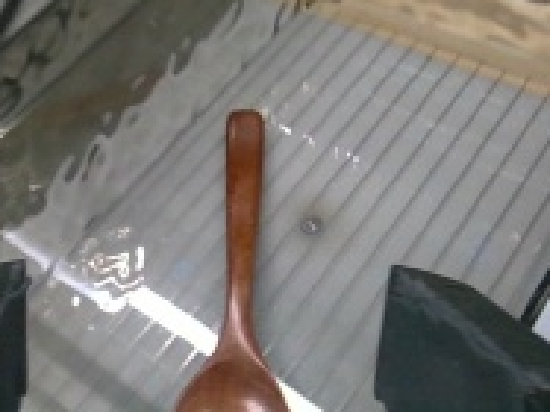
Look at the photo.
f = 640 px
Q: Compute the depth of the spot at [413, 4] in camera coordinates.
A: 31.8 centimetres
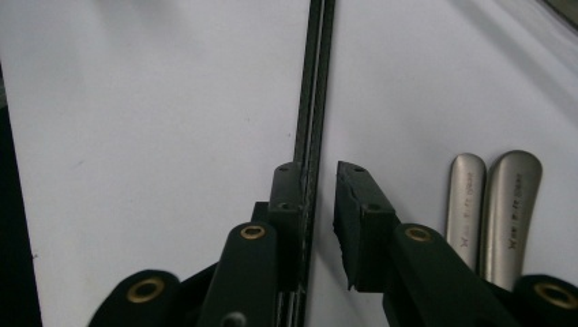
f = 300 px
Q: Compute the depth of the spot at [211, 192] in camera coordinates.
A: 13.5 centimetres
